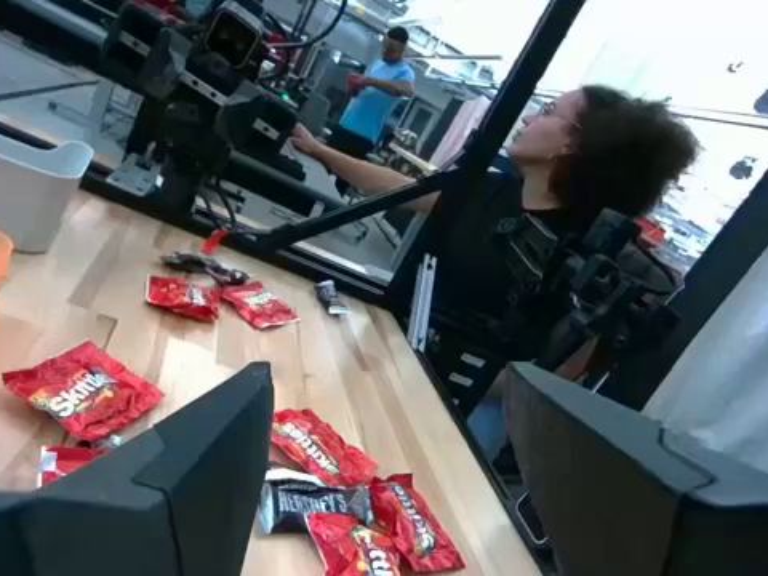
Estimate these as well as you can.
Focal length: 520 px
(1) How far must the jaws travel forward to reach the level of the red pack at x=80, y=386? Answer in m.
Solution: Looks like 0.191 m.
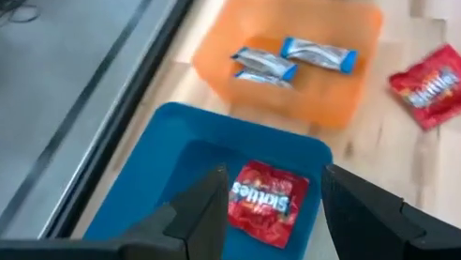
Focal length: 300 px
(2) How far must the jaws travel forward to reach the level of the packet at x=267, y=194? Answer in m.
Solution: Looks like 0.164 m.
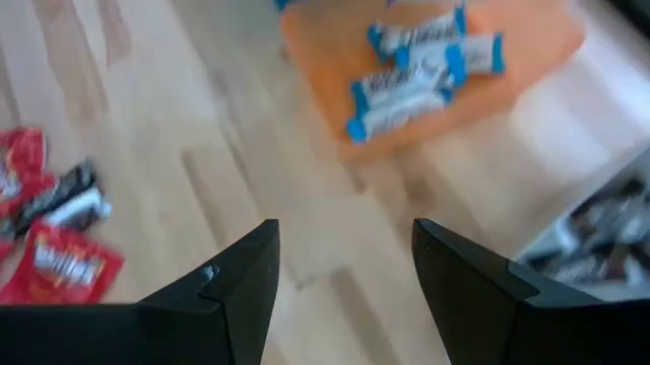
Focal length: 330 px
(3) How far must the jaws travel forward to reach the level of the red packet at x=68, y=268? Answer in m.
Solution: Looks like 0.128 m.
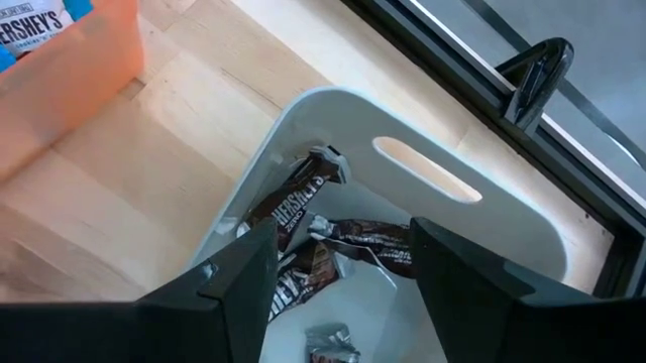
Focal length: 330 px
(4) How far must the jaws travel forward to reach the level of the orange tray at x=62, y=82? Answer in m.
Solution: Looks like 0.043 m.
